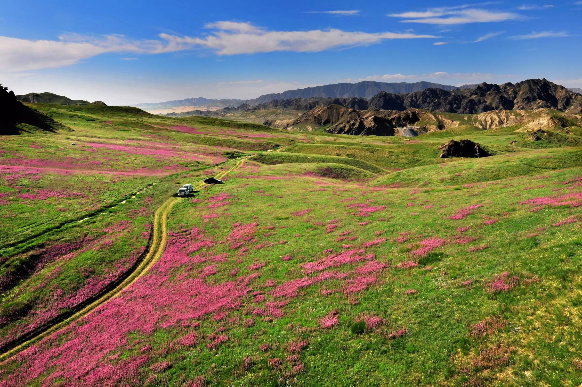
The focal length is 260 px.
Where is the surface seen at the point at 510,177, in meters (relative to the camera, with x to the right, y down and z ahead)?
(43.26, -3.17, 51.81)

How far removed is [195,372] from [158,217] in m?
36.2

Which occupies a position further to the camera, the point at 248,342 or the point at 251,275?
the point at 251,275

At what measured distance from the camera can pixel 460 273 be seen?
808 inches

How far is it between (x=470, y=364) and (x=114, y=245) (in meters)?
39.8

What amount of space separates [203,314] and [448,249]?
2272cm

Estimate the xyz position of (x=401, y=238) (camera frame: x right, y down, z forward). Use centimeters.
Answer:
(1240, 506, 2948)

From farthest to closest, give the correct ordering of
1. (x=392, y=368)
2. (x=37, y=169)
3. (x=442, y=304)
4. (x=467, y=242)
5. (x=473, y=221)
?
(x=37, y=169)
(x=473, y=221)
(x=467, y=242)
(x=442, y=304)
(x=392, y=368)

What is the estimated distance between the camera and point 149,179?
69375 mm

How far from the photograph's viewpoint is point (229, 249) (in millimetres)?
34625

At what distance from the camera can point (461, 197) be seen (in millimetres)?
39281

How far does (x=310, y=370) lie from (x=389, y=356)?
4.61 metres

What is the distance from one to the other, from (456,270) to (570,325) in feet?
27.1

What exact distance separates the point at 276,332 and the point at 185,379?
6.22 metres

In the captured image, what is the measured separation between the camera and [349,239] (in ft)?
106

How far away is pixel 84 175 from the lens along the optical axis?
6344 cm

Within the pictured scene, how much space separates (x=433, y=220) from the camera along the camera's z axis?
106 ft

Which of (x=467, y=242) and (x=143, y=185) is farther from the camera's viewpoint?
(x=143, y=185)

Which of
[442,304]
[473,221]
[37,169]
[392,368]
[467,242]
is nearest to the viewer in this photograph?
[392,368]

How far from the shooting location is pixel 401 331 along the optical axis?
16.6m

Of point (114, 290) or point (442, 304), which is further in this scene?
point (114, 290)

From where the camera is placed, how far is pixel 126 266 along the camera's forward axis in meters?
32.2

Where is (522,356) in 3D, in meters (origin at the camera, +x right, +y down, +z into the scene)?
(11.00, 7.74, 12.52)
